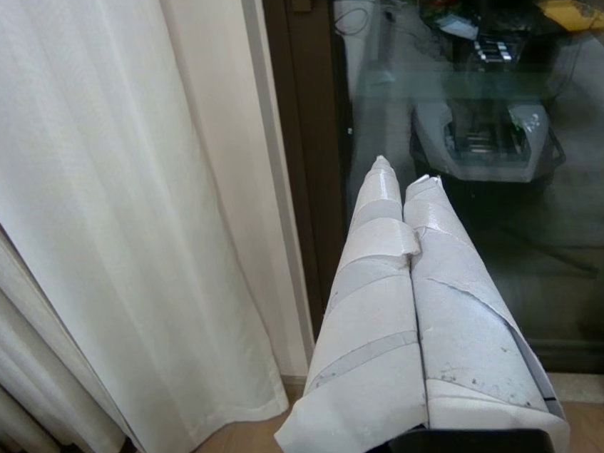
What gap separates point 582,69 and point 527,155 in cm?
17.9

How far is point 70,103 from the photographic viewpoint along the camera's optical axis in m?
0.637

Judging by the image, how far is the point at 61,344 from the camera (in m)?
0.883

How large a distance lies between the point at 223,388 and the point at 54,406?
341 mm

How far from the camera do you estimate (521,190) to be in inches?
34.92

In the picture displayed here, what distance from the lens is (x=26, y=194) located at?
65.8cm

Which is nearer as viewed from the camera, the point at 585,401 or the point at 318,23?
the point at 318,23

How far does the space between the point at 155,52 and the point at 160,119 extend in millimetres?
91

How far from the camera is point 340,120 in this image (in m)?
0.835

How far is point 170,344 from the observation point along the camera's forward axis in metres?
0.979

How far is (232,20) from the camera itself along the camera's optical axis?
65.3 centimetres

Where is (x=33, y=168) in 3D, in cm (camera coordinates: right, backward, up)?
(-34.6, -65.1, 7.5)

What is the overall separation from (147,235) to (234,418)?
634mm

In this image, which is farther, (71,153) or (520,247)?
(520,247)

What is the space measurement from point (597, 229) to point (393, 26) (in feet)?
2.016

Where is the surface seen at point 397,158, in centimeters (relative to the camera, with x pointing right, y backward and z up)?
(18.8, -88.3, 13.2)

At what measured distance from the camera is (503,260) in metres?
1.018

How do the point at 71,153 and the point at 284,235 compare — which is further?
the point at 284,235

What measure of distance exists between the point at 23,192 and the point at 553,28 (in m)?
0.801

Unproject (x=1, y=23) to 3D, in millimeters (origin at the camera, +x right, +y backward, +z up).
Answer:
(-331, -561, 226)

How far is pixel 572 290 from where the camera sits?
41.15 inches
